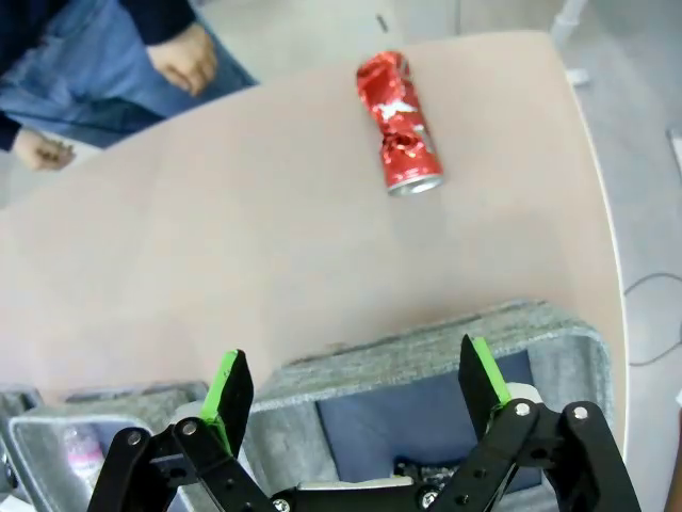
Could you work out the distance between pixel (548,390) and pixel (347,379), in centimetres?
The distance is about 19.7 cm.
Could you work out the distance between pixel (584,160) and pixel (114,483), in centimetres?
The distance is about 40.3 cm.
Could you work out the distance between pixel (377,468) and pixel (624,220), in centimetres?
The distance is about 110.9 cm.
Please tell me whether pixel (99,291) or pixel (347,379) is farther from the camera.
pixel (99,291)
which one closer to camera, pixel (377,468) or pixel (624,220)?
Looks like pixel (377,468).
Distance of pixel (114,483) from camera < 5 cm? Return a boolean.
false
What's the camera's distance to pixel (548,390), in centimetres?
Approximately 30.8 cm.
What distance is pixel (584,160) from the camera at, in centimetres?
The depth is 31.0 cm.
